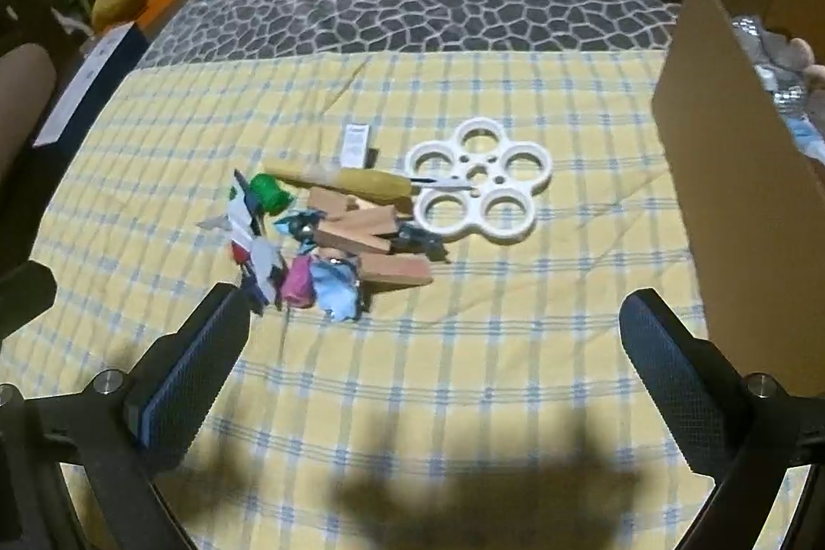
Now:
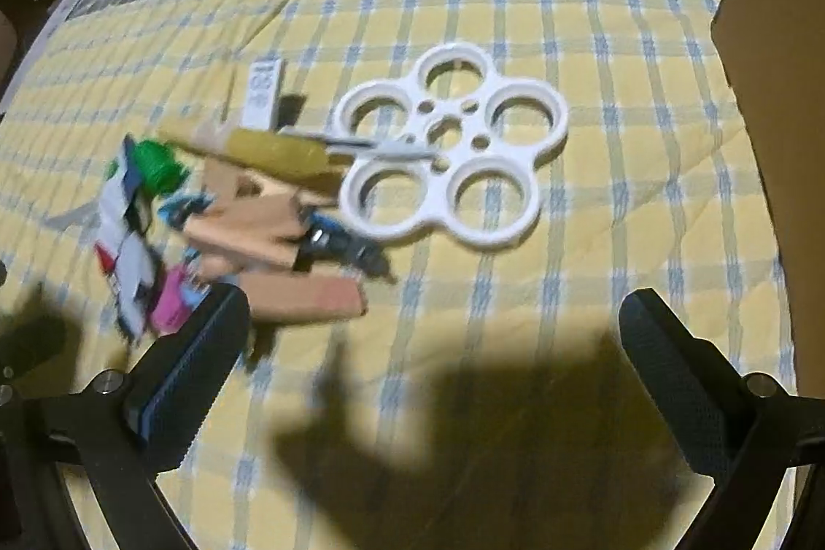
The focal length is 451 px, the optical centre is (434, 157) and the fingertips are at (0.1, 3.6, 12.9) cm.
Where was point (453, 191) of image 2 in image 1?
[484, 208]
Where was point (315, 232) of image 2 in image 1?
[400, 232]
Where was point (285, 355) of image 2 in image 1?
[379, 309]
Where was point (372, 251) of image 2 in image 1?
[438, 241]
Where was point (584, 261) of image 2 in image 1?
[562, 248]
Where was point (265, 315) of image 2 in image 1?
[374, 278]
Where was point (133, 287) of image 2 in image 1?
[267, 270]
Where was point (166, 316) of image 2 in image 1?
[296, 289]
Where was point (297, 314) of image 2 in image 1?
[393, 277]
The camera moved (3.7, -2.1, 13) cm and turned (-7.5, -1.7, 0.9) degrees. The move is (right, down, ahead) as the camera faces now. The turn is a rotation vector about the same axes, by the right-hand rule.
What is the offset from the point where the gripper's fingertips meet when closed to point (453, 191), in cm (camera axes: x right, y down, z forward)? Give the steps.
Match in image 1: (484, 208)
Lens distortion: small
With the camera's turn undone = (484, 208) rotated by (7.5, 1.7, -0.9) degrees = (498, 148)
Parallax in x = 498 - 453 = 45 px
Pixels from centre = 498 - 434 = 64 px
Depth = (focal length * move right - pixels from centre * move ahead) / parallax = (451 * 3.7 - 64 * 13) / 45 = (1668.7 - 832) / 45 = 836.7 / 45 = 18.6 cm
Right of the camera = (x - centre x) * depth / focal length = (453 - 434) * 18.6 / 451 = 0.8 cm
Down from the camera = (y - centre y) * depth / focal length = (191 - 157) * 18.6 / 451 = 1.4 cm
Offset = (right, down, depth) - fingertips = (0.8, 1.4, 18.6) - (0.1, 3.6, 12.9) = (0.7, -2.2, 5.7) cm
Would closing now pinch that exact spot? no
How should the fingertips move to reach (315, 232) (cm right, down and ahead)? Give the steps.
Match in image 1: (400, 232)
Lens distortion: small
With the camera's turn undone = (400, 232) rotated by (7.5, 1.7, -0.9) degrees = (415, 173)
Parallax in x = 415 - 315 = 100 px
Pixels from centre = 415 - 434 = -19 px
Depth = (focal length * move right - pixels from centre * move ahead) / parallax = (451 * 3.7 - (-19) * 13) / 100 = (1668.7 - (-247)) / 100 = 1915.7 / 100 = 19.2 cm
Right of the camera ~ -5.3 cm
Down from the camera ~ 3.3 cm
Offset = (right, down, depth) - fingertips = (-5.3, 3.3, 19.2) - (0.1, 3.6, 12.9) = (-5.4, -0.3, 6.3) cm
Would closing now pinch that exact spot? no
